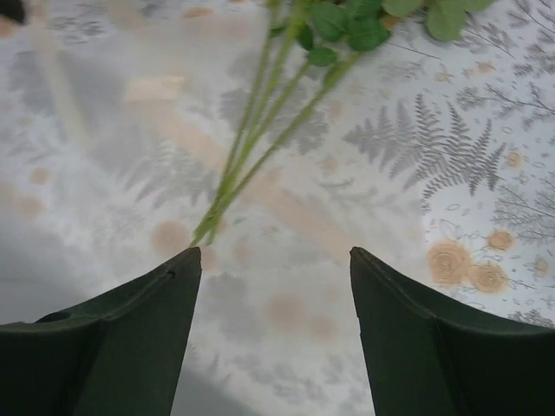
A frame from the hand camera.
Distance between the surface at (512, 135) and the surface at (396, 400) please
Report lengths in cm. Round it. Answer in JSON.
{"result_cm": 34}
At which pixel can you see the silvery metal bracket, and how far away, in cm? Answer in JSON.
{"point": null, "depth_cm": null}
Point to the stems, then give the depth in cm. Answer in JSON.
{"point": [247, 149], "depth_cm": 36}
